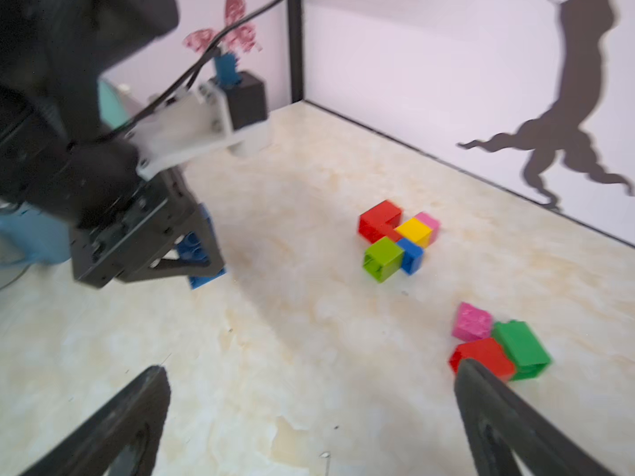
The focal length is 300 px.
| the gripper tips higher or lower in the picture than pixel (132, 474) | Higher |
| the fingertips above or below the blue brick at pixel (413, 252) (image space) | Below |
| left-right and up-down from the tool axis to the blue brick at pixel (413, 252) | 5 inches right, 5 inches down |
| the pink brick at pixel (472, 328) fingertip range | 11 inches |
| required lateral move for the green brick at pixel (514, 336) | Right |
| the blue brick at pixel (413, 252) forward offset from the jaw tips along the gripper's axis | 10 inches |
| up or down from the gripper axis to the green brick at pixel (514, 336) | Down |
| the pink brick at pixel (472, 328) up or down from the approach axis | Down |
